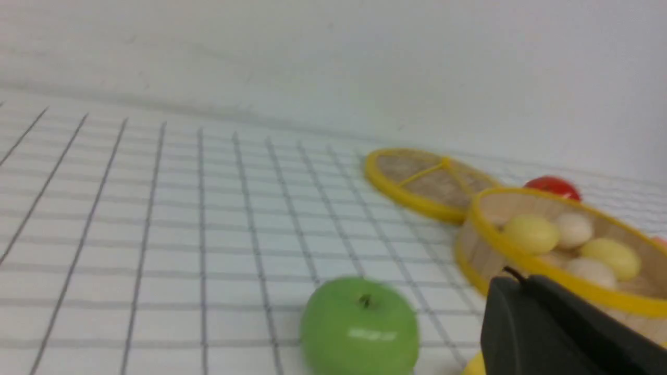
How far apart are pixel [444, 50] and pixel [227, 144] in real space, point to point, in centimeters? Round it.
37
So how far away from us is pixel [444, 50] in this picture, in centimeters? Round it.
74
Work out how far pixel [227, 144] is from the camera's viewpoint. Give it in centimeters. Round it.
62
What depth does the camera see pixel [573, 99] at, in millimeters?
834
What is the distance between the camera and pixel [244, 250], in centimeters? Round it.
42
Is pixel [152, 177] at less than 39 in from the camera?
yes
